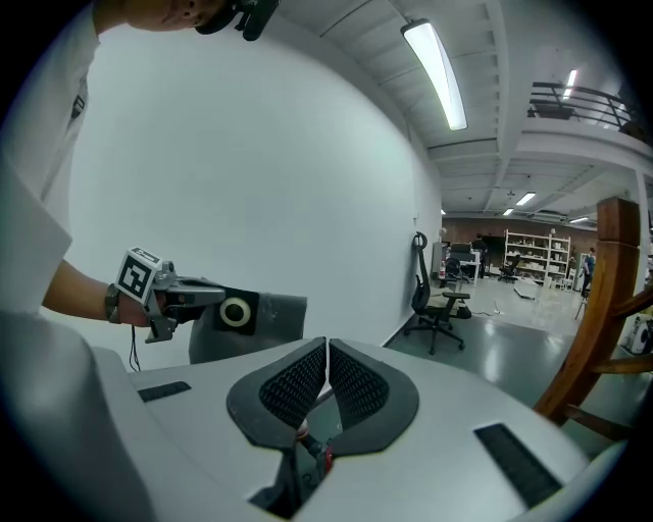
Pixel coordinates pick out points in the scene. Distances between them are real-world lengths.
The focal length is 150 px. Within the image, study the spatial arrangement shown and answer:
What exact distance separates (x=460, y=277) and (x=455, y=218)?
431.3 centimetres

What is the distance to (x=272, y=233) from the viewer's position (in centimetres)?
53.6

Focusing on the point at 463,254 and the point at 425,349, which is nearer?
the point at 425,349

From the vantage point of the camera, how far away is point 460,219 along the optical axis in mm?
4761

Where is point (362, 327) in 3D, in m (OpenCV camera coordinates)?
(0.236, 0.469, 1.022)

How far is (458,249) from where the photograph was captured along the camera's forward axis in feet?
12.822

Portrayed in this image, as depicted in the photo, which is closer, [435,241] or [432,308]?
[432,308]

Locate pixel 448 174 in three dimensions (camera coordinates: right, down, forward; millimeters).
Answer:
(2605, -1892, 2606)

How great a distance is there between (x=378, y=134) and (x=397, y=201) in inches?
21.67

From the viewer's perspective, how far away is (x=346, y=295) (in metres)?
0.854

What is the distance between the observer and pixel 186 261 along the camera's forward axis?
357mm

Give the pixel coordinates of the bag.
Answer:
(272, 318)

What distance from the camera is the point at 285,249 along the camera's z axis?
57.7 cm

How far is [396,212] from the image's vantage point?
1.175 meters

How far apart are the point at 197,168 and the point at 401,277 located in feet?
5.119

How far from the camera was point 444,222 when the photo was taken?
523.1cm

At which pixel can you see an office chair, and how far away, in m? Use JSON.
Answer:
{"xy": [436, 301], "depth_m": 1.245}

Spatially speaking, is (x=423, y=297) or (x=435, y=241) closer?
(x=423, y=297)

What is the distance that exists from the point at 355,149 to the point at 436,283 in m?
2.476
